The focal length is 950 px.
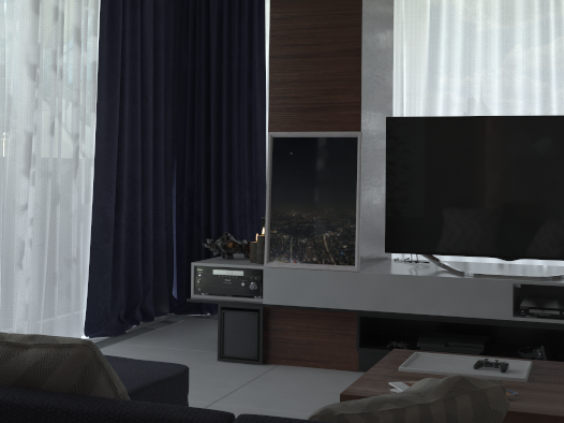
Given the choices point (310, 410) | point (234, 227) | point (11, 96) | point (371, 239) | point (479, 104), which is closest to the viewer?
point (310, 410)

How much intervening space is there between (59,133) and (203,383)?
5.44ft

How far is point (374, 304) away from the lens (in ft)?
15.6

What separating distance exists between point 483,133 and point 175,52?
8.71ft

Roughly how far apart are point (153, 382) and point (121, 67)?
3117mm

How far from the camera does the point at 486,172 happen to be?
4.77 metres

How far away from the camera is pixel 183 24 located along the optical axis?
661 cm

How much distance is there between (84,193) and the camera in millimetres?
5477

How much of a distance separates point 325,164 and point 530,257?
1096mm

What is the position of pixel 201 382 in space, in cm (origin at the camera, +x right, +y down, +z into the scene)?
(-38, 80, 452)

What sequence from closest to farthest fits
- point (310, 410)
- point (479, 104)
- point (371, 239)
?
point (310, 410), point (371, 239), point (479, 104)

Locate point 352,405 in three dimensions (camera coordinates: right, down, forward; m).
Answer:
(0.11, 0.31, 1.55)

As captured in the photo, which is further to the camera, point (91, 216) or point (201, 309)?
point (201, 309)

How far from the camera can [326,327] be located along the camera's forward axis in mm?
4894

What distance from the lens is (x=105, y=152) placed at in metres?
5.68

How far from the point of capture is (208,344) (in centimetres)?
553

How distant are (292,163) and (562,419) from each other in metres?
2.49

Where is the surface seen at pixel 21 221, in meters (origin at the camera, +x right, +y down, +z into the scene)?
(-1.34, 0.05, 4.84)

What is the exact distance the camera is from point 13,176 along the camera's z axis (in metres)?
4.83

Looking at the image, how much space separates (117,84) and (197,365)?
1.85 metres

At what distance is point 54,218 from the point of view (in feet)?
17.0
